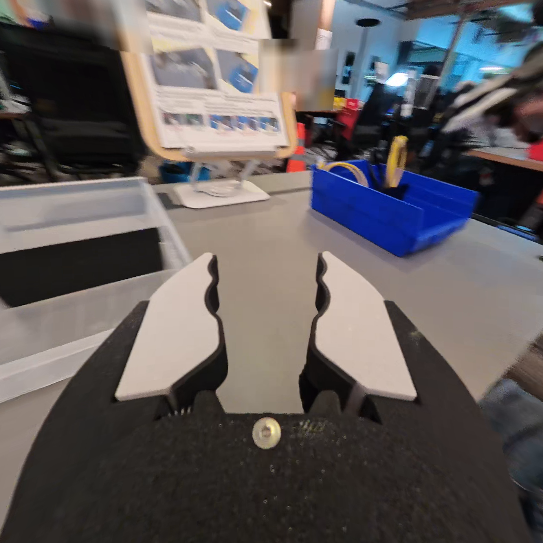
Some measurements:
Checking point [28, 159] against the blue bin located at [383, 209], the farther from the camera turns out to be point [28, 159].
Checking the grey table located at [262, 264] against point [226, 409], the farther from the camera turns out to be the grey table located at [262, 264].
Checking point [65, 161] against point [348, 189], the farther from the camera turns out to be point [65, 161].
